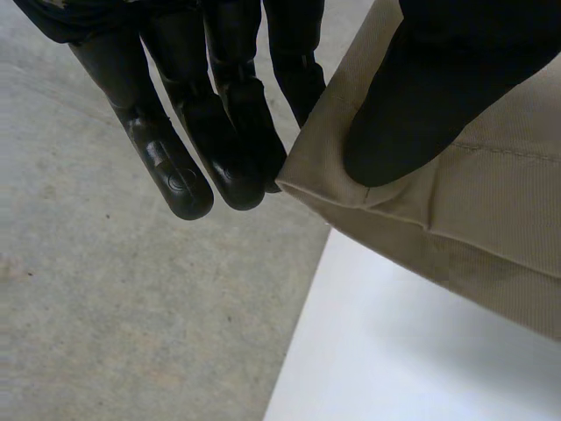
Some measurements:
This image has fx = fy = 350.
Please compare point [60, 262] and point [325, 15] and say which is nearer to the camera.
Point [60, 262].
